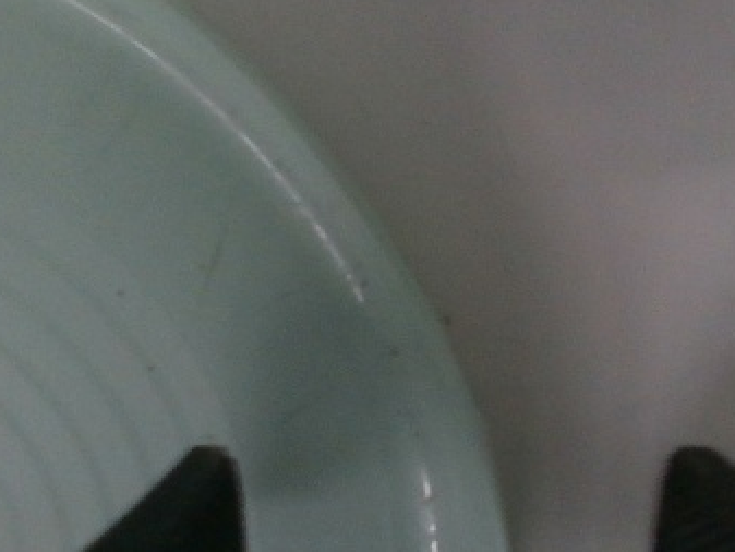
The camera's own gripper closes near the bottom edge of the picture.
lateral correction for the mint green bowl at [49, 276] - left
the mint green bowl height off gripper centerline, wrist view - up 2.5 centimeters
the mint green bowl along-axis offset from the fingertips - 1.9 centimeters
